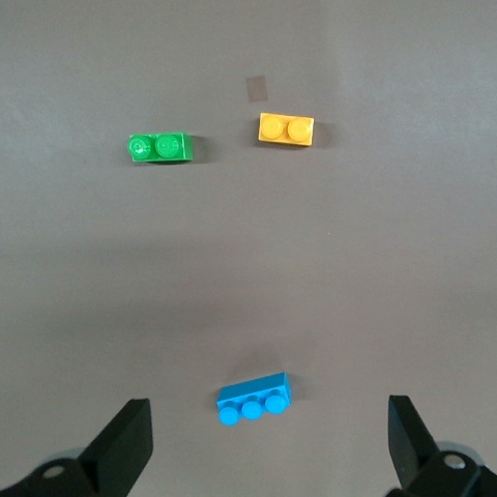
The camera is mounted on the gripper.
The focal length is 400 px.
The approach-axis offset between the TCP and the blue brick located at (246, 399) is 0.358 m.
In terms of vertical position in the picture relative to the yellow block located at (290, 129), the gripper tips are further down.
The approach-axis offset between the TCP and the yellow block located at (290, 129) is 0.312 m.
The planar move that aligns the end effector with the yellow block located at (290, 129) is 0.002 m right and 0.177 m up.
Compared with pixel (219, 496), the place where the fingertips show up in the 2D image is higher.
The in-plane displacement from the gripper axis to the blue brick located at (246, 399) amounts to 0.058 m left and 0.165 m down.
